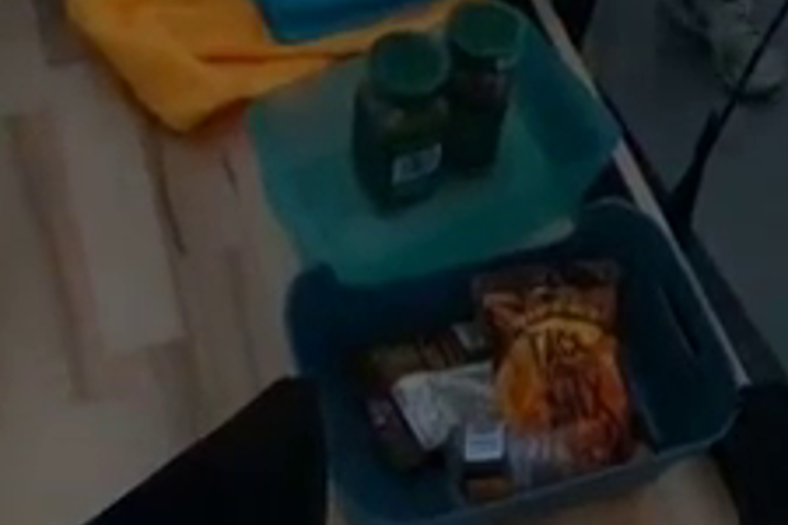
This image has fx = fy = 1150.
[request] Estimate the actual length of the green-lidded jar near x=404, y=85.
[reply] I'd guess 9.9 centimetres.
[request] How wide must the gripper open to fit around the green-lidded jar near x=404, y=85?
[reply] 5.0 centimetres or so.
